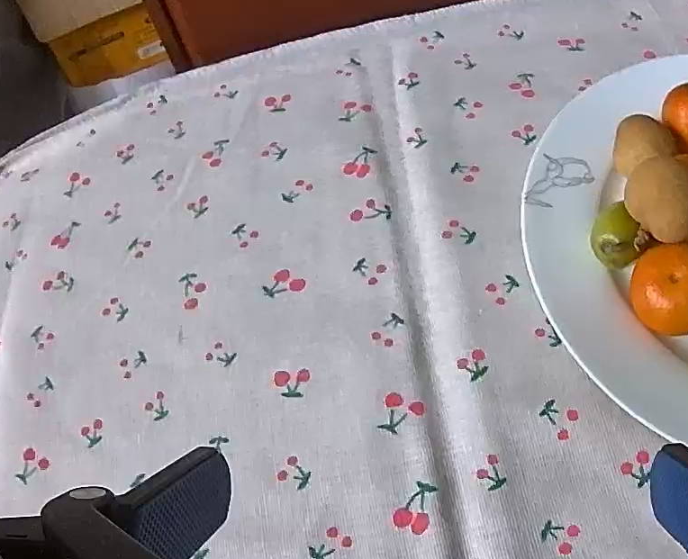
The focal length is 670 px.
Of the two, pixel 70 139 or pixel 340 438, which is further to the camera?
pixel 70 139

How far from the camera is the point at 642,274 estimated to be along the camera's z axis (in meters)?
0.209

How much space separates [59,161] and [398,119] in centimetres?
19.2

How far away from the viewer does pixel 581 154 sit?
25.8 cm

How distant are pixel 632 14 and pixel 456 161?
14.2 centimetres

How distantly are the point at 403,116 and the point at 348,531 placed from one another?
0.617ft

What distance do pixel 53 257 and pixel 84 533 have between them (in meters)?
0.255

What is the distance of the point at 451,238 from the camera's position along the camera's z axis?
263mm

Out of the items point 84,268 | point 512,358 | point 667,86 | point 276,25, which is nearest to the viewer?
point 512,358

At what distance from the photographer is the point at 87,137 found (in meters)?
0.356

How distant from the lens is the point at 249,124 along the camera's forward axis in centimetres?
33.1

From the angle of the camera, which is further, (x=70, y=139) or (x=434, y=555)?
(x=70, y=139)

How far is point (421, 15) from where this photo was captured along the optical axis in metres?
0.341

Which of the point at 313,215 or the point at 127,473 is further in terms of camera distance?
the point at 313,215

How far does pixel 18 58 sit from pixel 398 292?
0.406 m

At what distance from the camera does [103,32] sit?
48.1cm

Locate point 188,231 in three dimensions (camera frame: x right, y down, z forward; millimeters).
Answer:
(-71, -22, 301)

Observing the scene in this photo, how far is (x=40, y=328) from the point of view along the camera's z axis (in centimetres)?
29.0

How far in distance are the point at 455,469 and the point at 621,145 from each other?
0.139m

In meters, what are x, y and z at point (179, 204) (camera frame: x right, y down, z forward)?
(-0.079, -0.035, 0.312)

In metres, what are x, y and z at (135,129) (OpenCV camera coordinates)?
(-0.115, -0.081, 0.348)

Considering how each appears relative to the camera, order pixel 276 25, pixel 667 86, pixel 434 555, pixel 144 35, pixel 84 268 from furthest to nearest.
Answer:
pixel 144 35
pixel 276 25
pixel 84 268
pixel 667 86
pixel 434 555

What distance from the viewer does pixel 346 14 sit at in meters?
0.346
